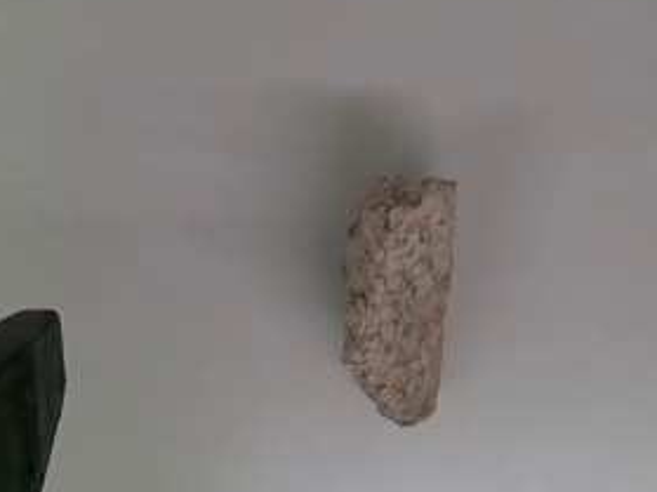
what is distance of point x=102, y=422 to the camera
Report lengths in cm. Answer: About 25.8 cm.
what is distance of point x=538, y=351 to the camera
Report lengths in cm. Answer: About 26.7 cm.
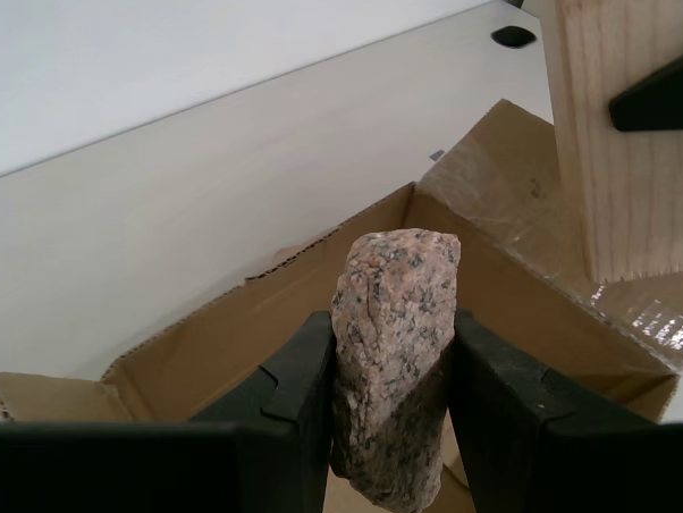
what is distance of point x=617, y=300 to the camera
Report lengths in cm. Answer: About 24.3 cm.
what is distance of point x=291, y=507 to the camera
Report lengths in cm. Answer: About 5.7 cm.
